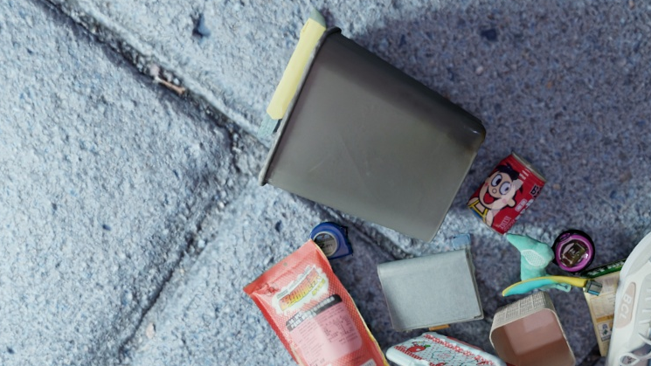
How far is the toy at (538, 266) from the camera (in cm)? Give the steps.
Opposite edges: (503, 291), (569, 291)
Actual size across the line of sight: about 8.7 cm
Size in pixels = 569 - 503 = 66 px
Focal length: about 800 px
Depth = focal length * actual size / size in pixels = 800 * 8.7 / 66 = 105.5 cm
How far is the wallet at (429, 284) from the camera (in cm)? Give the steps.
Opposite edges: (385, 300), (477, 283)
Actual size across the line of sight: about 12.8 cm
Size in pixels = sqrt((477 - 385)^2 + (300 - 283)^2) = 94 px
Depth = focal length * actual size / size in pixels = 800 * 12.8 / 94 = 108.9 cm
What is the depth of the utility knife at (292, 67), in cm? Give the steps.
Opposite edges: (321, 13), (261, 136)
Actual size across the line of sight: about 17.8 cm
Size in pixels = sqrt((321 - 261)^2 + (136 - 13)^2) = 137 px
Depth = focal length * actual size / size in pixels = 800 * 17.8 / 137 = 103.9 cm
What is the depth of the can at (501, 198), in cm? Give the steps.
Opposite edges: (531, 165), (483, 221)
Actual size across the line of sight: about 9.6 cm
Size in pixels = sqrt((531 - 483)^2 + (221 - 165)^2) = 74 px
Depth = focal length * actual size / size in pixels = 800 * 9.6 / 74 = 103.8 cm
